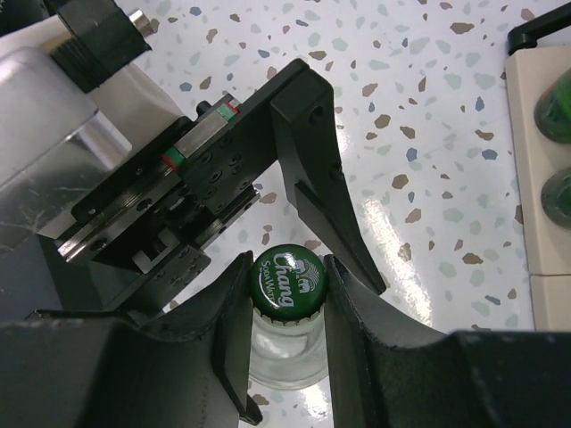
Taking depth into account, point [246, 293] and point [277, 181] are 30.5 centimetres apart.
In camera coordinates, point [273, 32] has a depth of 42.2 centimetres.
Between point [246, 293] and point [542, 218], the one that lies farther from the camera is point [542, 218].
